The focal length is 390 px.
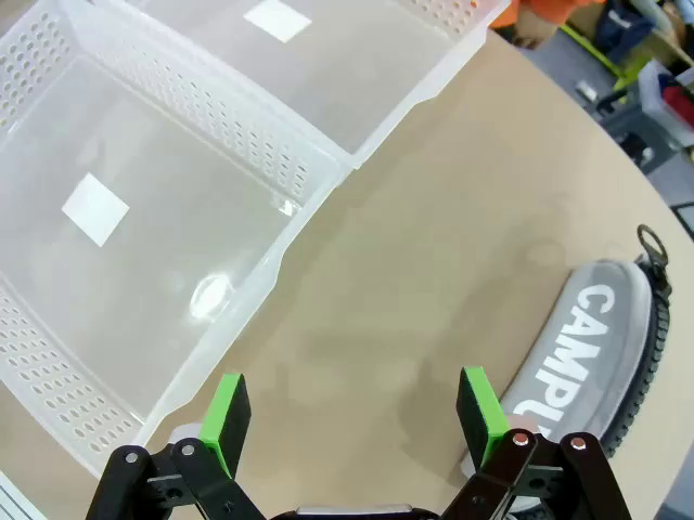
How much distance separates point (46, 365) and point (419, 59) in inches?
14.42

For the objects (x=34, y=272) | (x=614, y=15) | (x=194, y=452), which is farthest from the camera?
(x=614, y=15)

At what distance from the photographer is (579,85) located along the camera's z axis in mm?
1413

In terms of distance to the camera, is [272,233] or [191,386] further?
[272,233]

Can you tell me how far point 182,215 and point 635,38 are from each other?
1.942m

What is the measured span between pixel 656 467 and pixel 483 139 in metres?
0.389

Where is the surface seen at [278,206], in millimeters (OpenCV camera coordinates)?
(-49, -40, 262)

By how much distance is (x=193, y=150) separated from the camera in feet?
0.850

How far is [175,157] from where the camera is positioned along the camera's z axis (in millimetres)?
256

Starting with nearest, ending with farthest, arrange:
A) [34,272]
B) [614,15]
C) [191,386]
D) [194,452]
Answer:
[194,452]
[191,386]
[34,272]
[614,15]

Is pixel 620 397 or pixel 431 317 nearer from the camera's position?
pixel 620 397

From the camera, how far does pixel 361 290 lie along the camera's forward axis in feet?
0.872

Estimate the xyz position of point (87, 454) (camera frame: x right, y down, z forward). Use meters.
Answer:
(-0.139, 0.100, 0.158)

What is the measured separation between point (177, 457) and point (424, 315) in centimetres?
20.9

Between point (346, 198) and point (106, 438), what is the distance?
222mm

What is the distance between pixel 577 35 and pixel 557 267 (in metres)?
1.817

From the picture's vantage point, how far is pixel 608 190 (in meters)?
0.320

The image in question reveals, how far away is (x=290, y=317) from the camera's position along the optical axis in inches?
10.05

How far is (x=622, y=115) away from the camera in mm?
1106

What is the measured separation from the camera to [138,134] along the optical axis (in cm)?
25.3

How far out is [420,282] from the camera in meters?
0.273

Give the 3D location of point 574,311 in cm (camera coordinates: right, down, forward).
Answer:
(17.3, 3.5, 26.8)

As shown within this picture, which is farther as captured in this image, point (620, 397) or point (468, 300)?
point (468, 300)
